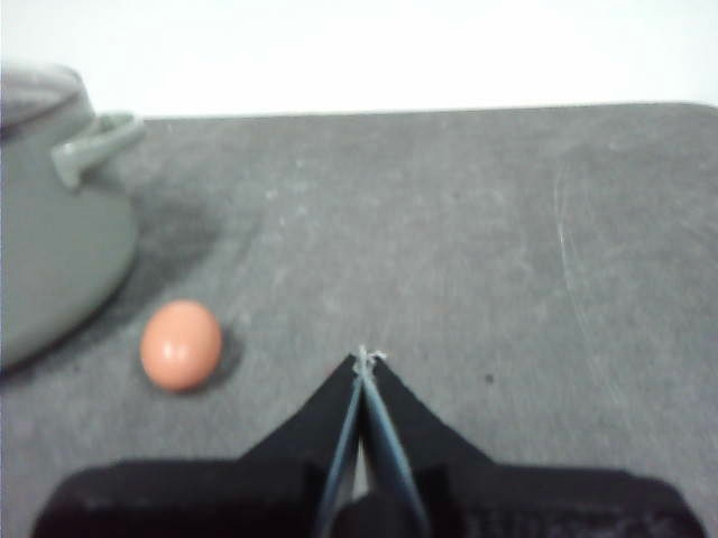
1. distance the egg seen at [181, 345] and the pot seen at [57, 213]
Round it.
0.11 m
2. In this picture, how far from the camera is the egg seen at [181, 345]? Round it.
0.27 m
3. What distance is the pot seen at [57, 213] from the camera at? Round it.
0.29 m
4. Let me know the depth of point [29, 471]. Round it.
0.25 m
